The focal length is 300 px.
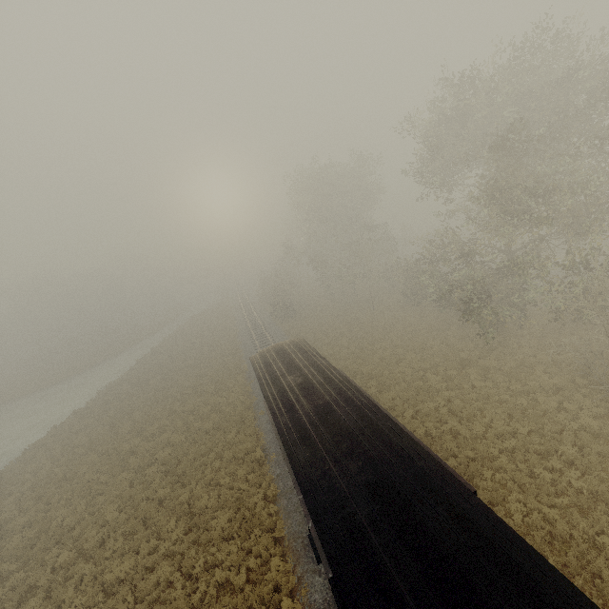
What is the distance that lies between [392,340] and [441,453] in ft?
42.6

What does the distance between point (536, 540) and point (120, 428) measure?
91.5ft

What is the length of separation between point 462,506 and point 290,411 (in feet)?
20.9

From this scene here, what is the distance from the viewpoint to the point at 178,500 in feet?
53.0

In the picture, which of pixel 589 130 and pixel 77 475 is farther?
pixel 77 475

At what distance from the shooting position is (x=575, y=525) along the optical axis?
1034 centimetres

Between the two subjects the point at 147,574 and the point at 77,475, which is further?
the point at 77,475

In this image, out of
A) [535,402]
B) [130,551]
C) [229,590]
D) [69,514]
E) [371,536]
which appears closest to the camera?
[371,536]

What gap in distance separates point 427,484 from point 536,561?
216 cm

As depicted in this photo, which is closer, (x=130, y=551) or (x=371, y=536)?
(x=371, y=536)

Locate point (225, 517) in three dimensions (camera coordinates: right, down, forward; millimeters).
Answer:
(-3680, 9849, 14102)

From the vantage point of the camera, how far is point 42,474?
2202 cm

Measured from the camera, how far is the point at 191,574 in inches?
490

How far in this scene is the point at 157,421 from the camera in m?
25.3

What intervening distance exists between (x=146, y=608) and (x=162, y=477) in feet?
24.6

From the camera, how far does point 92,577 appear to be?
43.1 feet

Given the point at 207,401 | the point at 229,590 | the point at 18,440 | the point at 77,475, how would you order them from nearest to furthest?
the point at 229,590, the point at 77,475, the point at 207,401, the point at 18,440

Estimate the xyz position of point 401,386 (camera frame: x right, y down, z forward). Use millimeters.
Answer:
(6408, 5461, 20203)

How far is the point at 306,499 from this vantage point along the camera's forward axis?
25.6 feet
